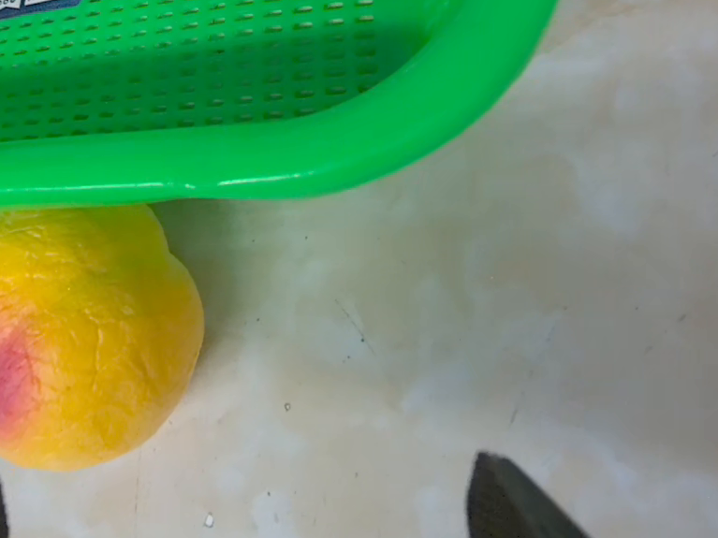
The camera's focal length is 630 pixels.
<question>What depth would a depth sensor at the camera report for the spot at pixel (208, 285)? Tell me briefly.</question>
<answer>The depth is 22.4 cm.</answer>
<question>Please tell me the depth of the spot at pixel (220, 257) as seen from the camera. Tell me briefly.</question>
<answer>It's about 22.5 cm away.</answer>
<question>How far from the camera would you say the spot at pixel (197, 241) is? Tell me briefly.</question>
<answer>I'd say 22.7 cm.</answer>
<question>Determine whether the spot at pixel (408, 487) is located at a distance greater than 40 cm from the camera.</question>
<answer>Nope.</answer>
<question>Which of the spot at pixel (163, 90) and the spot at pixel (706, 323) is at the front, depth-wise? Tell me briefly.</question>
<answer>The spot at pixel (706, 323), by the look of it.</answer>
<question>the depth at the spot at pixel (525, 231)? Tell me briefly.</question>
<answer>About 21.3 cm.</answer>
